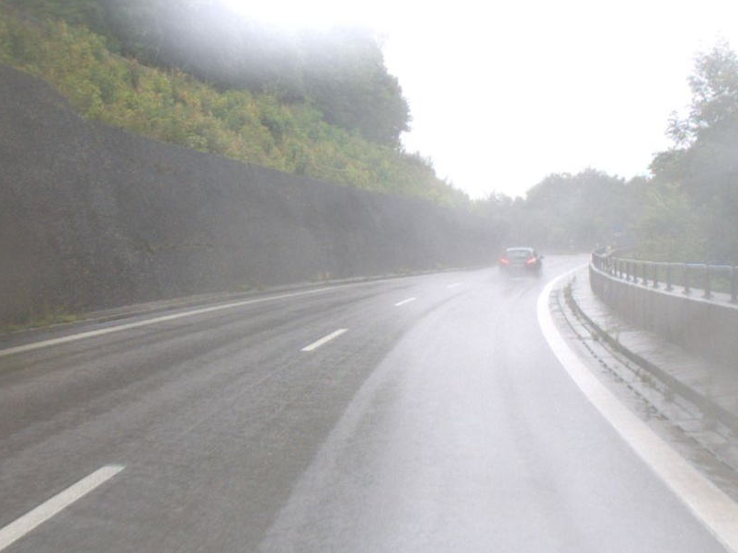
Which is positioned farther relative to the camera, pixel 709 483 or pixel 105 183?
pixel 105 183

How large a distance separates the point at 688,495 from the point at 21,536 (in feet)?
13.7

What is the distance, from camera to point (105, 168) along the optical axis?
36.3 meters

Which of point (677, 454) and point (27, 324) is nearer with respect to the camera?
point (677, 454)

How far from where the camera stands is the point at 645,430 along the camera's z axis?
12.8m

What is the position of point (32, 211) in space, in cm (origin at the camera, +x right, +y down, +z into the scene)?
(-661, -122, 2965)

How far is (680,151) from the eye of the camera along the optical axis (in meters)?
52.6

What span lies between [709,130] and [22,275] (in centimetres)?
3147

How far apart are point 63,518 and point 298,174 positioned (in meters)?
61.1

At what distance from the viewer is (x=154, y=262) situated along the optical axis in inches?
1489

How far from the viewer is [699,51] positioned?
53518 mm

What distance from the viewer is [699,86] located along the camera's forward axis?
173 ft

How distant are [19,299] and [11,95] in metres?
6.43

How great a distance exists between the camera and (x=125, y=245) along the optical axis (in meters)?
35.6

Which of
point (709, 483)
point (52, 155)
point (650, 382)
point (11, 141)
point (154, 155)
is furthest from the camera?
point (154, 155)

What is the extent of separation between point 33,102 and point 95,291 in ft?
13.8

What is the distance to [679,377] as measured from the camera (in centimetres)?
1588

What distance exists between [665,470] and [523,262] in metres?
54.9

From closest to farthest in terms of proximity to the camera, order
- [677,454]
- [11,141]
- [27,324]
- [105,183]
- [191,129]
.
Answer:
[677,454] < [27,324] < [11,141] < [105,183] < [191,129]

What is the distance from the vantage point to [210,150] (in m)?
57.6

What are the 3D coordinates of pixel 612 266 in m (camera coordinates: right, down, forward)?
(5.88, -0.22, 35.48)

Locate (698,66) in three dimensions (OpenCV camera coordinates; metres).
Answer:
(11.91, -7.22, 52.83)

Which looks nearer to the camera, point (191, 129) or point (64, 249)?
point (64, 249)
